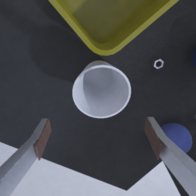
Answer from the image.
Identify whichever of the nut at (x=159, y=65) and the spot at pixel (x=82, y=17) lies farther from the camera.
The nut at (x=159, y=65)
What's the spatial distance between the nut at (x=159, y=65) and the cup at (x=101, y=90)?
About 11.6 centimeters
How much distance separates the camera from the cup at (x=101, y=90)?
About 28.6 centimeters
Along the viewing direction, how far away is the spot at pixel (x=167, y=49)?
About 26.5 centimeters
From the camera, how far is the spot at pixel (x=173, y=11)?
About 23.9 centimeters
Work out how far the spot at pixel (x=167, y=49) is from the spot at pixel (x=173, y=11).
About 5.7 centimeters
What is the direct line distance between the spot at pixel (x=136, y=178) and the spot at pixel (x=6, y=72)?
About 42.0 centimeters
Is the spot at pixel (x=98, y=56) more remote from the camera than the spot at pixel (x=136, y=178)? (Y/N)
N
